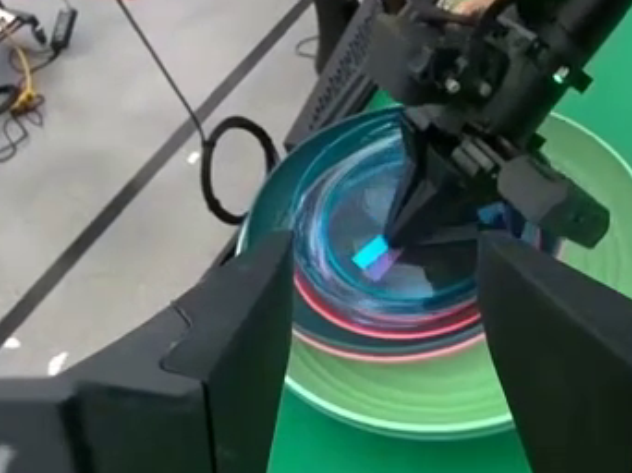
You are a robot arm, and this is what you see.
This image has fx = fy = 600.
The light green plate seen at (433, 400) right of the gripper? Yes
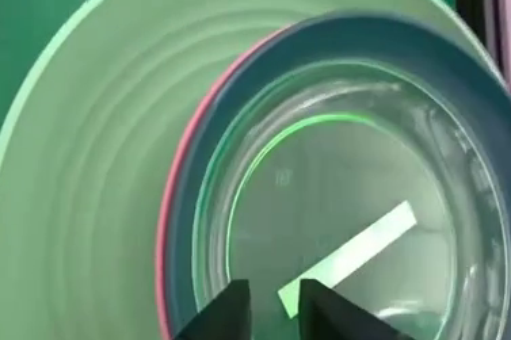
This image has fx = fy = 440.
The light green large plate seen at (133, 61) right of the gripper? No
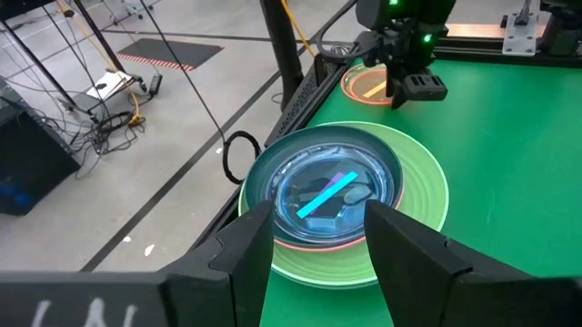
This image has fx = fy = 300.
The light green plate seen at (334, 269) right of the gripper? Yes
